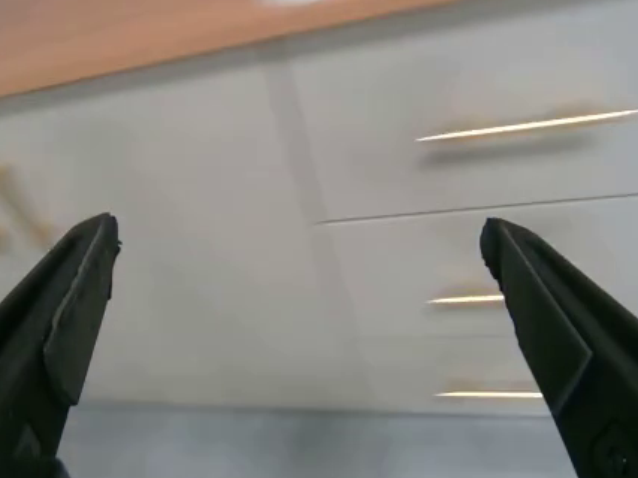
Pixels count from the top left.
[request] What is the depth value of the surface at (17, 32) (m)? Digits only.
[reply] 0.608
[request] In the actual world, the surface at (290, 208) is how far from the drawer fronts @ (508, 139) (m)? Digits only.
[reply] 0.236
[request] How far is the drawer fronts @ (508, 139) from me, looking through this camera (m)? Digits only.
[reply] 0.495
[request] Which of these two is further from the camera: the surface at (229, 402), the surface at (144, 290)?
[reply] surface at (229, 402)
[request] What's the distance from my viewpoint to the surface at (212, 426) (m)? Digits only.
[reply] 0.978
[request] How far is the surface at (271, 20) from where the picture was taken (m)? Digits only.
[reply] 0.419
[request] Along the camera's optical axis, how much farther is the surface at (224, 326) than the surface at (290, 208) (m)? Digits only.
[reply] 0.167
